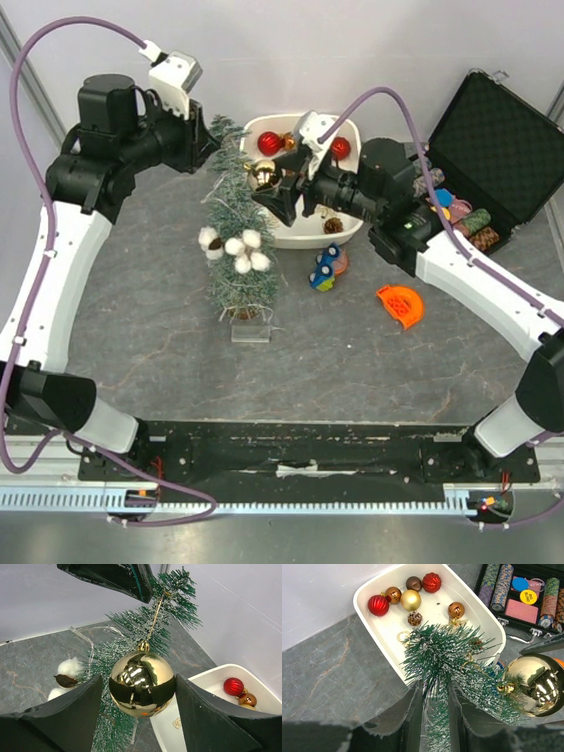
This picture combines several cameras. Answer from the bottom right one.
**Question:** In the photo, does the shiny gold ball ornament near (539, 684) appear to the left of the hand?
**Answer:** Nope

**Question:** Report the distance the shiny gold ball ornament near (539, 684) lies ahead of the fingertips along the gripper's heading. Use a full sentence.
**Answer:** Only counting the approach direction, the shiny gold ball ornament near (539, 684) is forward of the fingertip plane by 8 millimetres.

